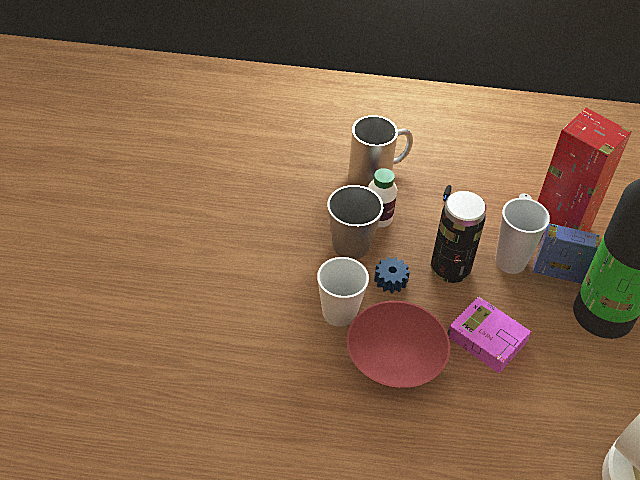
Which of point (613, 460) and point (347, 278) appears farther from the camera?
point (347, 278)

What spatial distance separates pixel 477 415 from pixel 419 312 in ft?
0.530

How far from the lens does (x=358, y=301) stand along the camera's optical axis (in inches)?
45.64

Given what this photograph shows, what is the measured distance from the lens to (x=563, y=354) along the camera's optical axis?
46.72 inches

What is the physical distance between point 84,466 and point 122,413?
0.269 ft

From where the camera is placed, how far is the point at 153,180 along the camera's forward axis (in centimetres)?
137.4

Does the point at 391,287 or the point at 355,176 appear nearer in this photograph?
the point at 391,287

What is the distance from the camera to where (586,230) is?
132.2cm

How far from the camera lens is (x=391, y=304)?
119.1cm

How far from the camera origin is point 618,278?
3.658 feet

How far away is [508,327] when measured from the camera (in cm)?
117.9

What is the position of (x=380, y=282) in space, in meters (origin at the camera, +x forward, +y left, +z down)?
(1.242, -0.088, 0.062)

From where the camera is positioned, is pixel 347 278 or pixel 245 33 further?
pixel 245 33

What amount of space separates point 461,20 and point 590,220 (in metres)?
0.483

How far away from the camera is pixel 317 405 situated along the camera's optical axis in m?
1.120

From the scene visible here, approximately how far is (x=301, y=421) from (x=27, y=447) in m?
0.345

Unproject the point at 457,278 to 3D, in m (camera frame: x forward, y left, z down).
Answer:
(1.247, -0.201, 0.056)

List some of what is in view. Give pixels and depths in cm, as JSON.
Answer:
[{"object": "cup", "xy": [354, 212], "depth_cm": 129.0}, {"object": "jar", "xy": [458, 236], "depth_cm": 117.7}]
